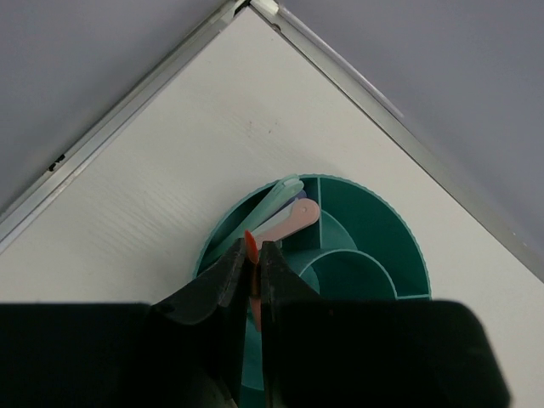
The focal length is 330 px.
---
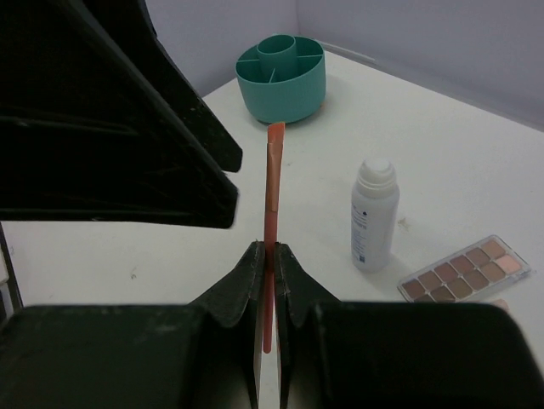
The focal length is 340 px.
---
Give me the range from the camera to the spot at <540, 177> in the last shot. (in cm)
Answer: It's 42.3 cm away.
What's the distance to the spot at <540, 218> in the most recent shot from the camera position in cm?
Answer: 38.8 cm from the camera.
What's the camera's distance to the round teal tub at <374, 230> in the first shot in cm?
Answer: 22.5 cm or so.
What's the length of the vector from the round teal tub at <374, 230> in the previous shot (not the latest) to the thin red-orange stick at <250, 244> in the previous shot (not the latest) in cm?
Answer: 11.6 cm or so.
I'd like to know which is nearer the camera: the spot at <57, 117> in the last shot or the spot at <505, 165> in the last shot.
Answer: That's the spot at <57, 117> in the last shot.
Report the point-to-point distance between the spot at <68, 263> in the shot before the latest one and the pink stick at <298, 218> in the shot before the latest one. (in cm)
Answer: I get 17.0 cm.
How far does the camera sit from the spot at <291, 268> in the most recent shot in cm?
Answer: Roughly 10.8 cm from the viewpoint.
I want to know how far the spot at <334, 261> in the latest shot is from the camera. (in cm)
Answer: Approximately 40.3 cm.
